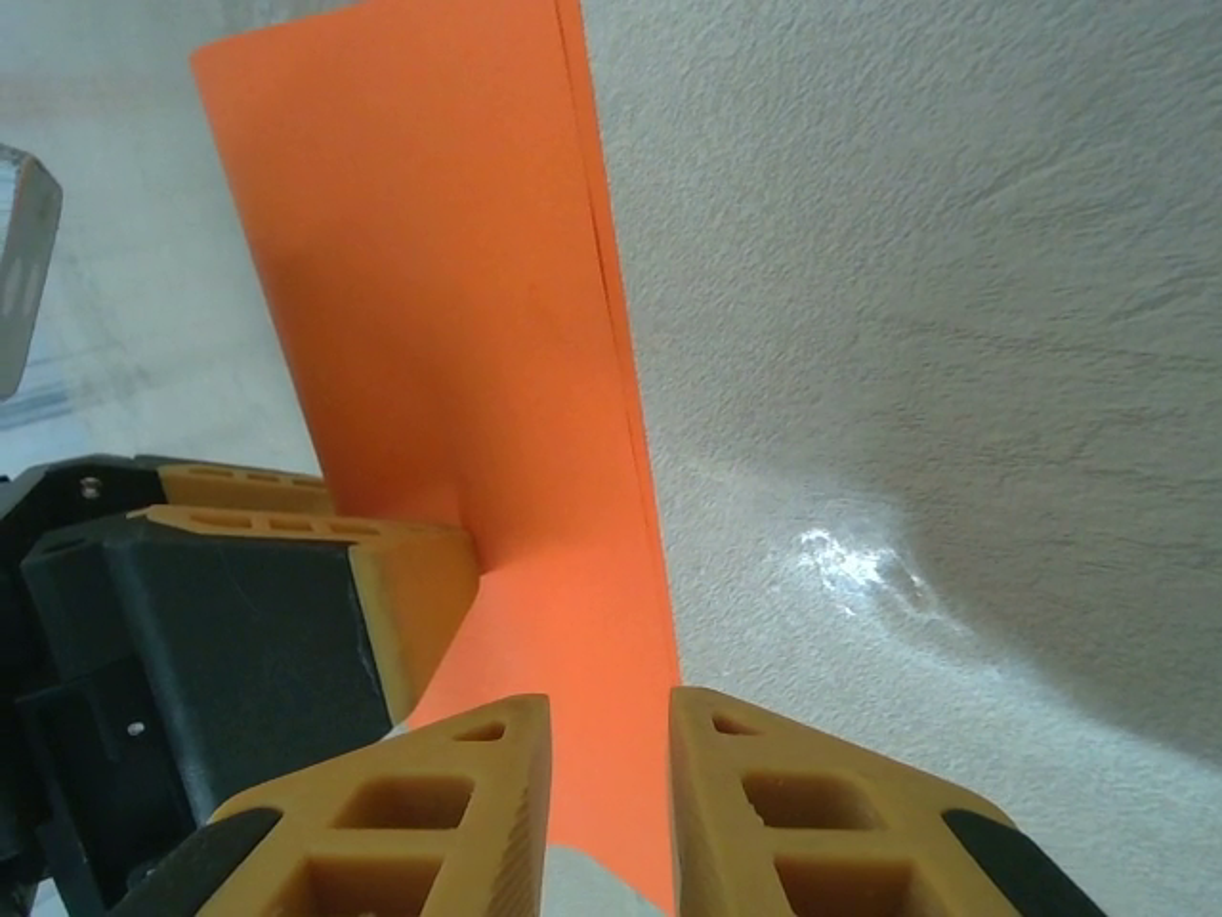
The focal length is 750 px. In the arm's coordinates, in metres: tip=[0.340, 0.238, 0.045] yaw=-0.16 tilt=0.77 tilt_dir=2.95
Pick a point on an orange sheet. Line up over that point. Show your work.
Orange sheet: pixel (409, 144)
Spot straight below the gripper: (769, 603)
Error right in the image ≈ -0.075 m
Error up in the image ≈ 0.063 m
Image right, in the arm's axes = (cos(yaw), sin(yaw)) = (cos(-0.16), sin(-0.16)) = (0.987, -0.159)
Image up, in the arm's axes = (-sin(yaw), cos(yaw)) = (0.159, 0.987)
Move = error right * image right + error up * image up = -0.075 * (0.987, -0.159) + 0.063 * (0.159, 0.987) = (-0.064, 0.074) m
New position = tip + move = (0.340, 0.238) + (-0.064, 0.074) = (0.276, 0.312) m
Length of the move = sqrt((-0.064)^2 + 0.074^2) = 0.098 m
Lined up already (within 0.02 m)? 0.098 >= 0.02, so no
